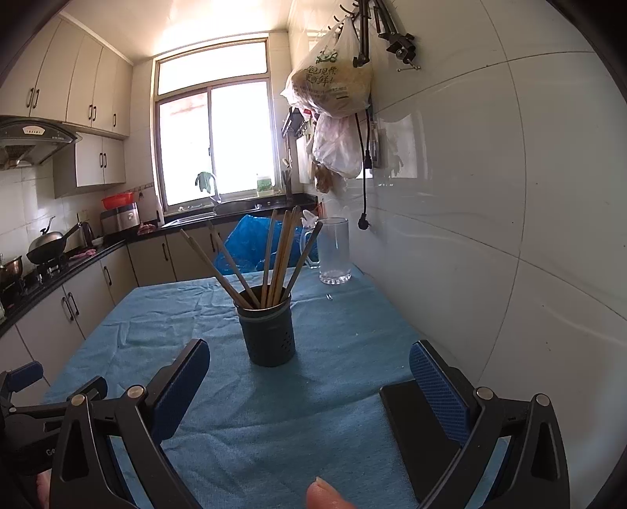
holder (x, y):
(x=269, y=333)
